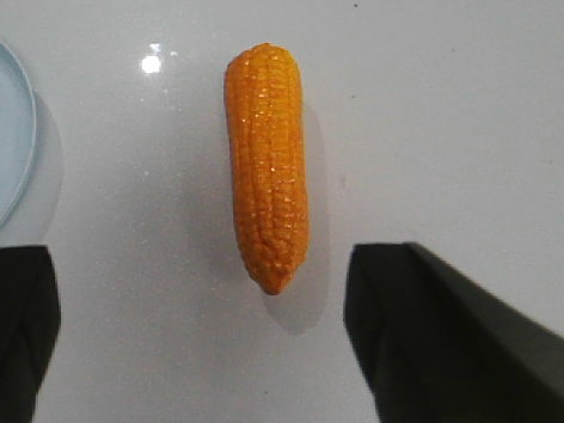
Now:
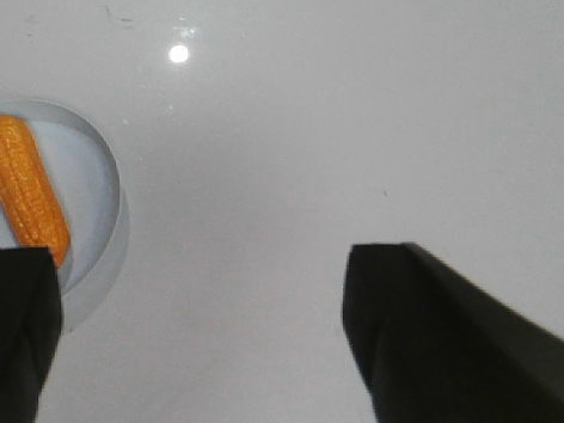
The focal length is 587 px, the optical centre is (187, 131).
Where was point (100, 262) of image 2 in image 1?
[30, 183]
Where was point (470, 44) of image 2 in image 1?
out of view
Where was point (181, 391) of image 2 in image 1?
[162, 302]
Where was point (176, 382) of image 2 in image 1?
[154, 294]
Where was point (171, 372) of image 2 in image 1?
[145, 283]
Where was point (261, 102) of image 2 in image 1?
out of view
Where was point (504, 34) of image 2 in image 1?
out of view
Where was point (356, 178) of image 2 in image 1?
out of view
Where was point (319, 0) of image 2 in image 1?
out of view
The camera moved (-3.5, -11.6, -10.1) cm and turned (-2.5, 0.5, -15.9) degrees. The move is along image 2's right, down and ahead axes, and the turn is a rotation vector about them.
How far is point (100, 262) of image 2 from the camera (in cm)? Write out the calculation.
Same point in image 1: (30, 183)
Lens distortion: small
Corrected for the turn = (30, 183) rotated by (2.5, -0.5, 15.9) degrees = (20, 112)
Disparity in y = 112 - 262 = -150 px
Pixels from centre = 112 - 131 = -19 px
Depth = (focal length * move down - pixels from centre * move ahead) / disparity = (587 * (-11.6) - (-19) * (-10.1)) / (-150) = (-6809.2 - 191.9) / (-150) = -7001.1 / (-150) = 46.7 cm
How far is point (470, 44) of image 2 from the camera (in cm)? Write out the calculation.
Same point in image 1: out of view, so can't triangulate
Depth ~ 52.6 cm
